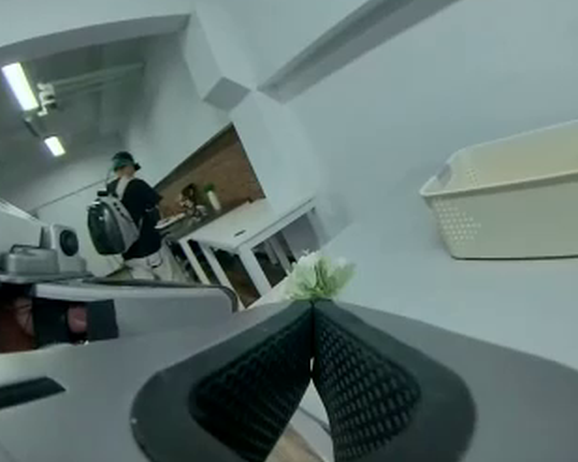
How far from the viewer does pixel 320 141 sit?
5.360 ft

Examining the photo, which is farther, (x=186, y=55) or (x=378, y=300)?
(x=186, y=55)

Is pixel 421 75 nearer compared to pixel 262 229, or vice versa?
pixel 421 75

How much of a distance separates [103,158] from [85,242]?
65.69 inches

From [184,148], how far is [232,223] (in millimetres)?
1629

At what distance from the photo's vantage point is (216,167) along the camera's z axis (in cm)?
287.3

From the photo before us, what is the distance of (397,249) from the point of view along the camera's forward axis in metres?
0.627

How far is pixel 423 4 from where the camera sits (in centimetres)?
79.5

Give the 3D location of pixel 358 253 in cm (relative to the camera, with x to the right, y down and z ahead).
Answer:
(17.2, 6.0, 70.9)

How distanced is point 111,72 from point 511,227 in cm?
381.2

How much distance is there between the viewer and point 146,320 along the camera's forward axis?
13.2 cm

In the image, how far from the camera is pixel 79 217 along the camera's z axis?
4.874m

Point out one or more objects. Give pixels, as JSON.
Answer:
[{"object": "backpack", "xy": [115, 217]}]

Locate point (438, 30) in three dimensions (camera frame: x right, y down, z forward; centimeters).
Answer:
(59.0, -76.1, 82.2)

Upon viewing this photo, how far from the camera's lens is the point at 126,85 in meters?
3.415

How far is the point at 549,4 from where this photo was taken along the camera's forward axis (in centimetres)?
49.5

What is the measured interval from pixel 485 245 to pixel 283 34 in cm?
136.6

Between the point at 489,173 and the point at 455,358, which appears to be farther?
the point at 489,173
